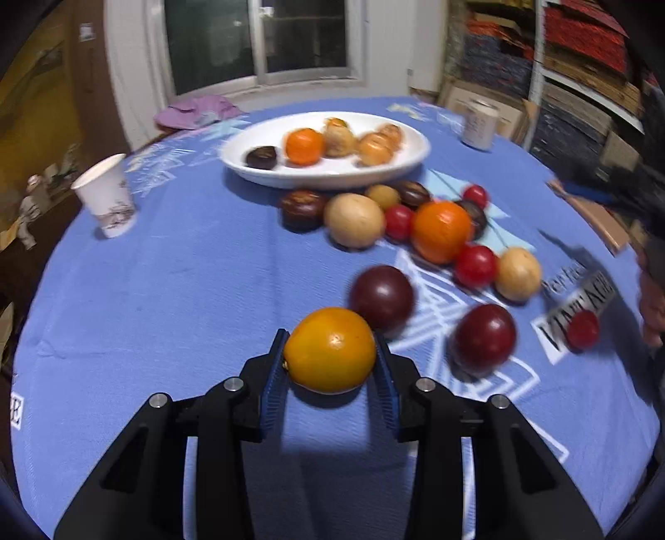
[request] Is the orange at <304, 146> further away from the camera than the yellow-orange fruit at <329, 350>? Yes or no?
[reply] yes
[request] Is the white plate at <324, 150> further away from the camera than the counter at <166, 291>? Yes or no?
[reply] yes
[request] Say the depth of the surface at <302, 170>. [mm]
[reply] around 270 millimetres
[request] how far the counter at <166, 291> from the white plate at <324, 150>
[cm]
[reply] around 23 centimetres
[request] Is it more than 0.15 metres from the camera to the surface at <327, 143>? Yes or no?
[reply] yes
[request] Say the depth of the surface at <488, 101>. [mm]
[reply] around 921 millimetres
